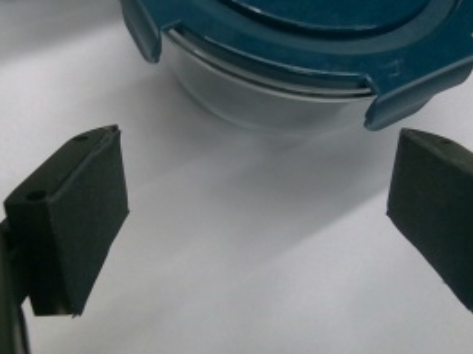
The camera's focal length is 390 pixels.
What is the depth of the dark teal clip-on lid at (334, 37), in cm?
14.2
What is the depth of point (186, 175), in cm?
17.7
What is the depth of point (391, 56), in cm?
13.5
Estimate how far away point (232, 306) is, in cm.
15.4
